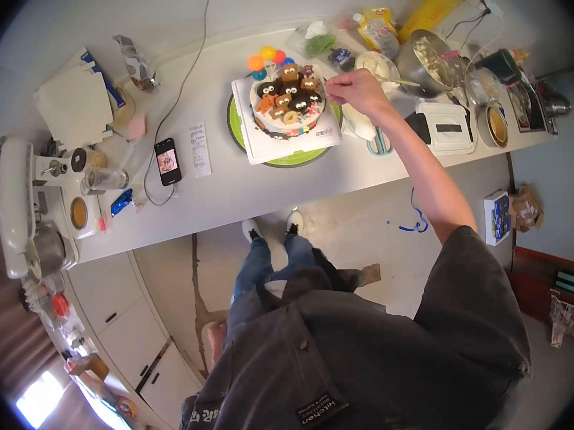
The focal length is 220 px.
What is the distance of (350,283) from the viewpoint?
49.5 cm

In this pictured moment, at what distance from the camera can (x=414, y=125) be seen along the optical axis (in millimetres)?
556

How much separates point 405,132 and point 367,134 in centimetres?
37.5

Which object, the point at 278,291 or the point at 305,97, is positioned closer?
the point at 305,97

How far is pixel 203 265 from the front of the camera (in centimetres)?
149.2

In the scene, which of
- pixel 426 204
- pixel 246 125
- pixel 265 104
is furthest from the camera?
pixel 246 125

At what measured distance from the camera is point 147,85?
20.80 inches

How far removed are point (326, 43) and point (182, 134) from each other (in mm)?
567

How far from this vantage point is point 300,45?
23.29 inches

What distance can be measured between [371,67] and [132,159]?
2.901ft

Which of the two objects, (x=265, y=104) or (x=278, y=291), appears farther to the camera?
(x=278, y=291)

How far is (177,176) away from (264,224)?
2.657 feet

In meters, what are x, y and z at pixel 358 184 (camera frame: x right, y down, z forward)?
(0.231, -0.100, 0.685)

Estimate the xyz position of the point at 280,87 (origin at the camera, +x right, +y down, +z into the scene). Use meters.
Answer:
(-0.016, -0.263, 0.402)

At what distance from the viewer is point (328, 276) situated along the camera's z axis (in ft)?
1.718

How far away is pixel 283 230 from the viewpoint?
4.602 ft

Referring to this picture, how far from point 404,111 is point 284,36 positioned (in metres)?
0.543

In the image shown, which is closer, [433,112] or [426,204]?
[426,204]

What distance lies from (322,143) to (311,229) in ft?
3.364

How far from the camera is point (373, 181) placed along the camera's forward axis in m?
0.688

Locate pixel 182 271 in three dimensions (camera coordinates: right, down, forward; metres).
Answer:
(-0.760, 0.414, 1.436)

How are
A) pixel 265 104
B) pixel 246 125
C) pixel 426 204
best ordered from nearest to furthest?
pixel 426 204 → pixel 265 104 → pixel 246 125

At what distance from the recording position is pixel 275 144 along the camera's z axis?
1.650 ft
